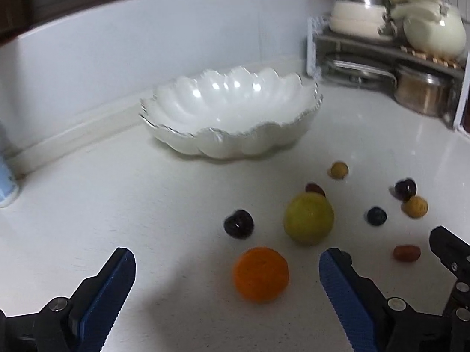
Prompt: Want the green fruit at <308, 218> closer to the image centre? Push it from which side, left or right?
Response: Right

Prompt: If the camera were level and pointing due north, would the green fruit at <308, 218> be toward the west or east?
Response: East

